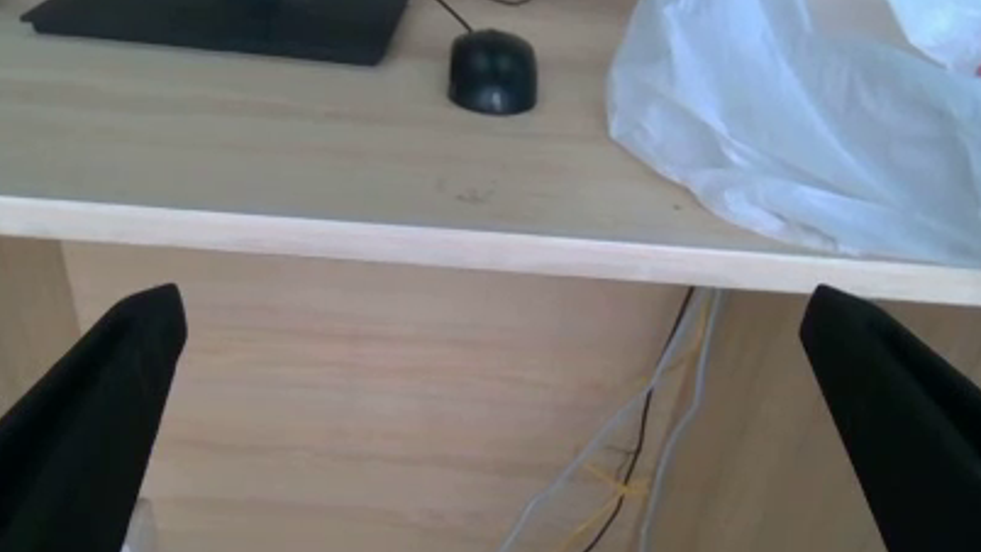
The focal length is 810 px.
Measured across, the mouse comes to 4.8 centimeters.
The direct distance between the bag at x=916, y=179 and the mouse at x=494, y=81 works out to 22.1 centimeters.
Relative to the camera, the mouse sits at a depth of 44.5 centimeters.
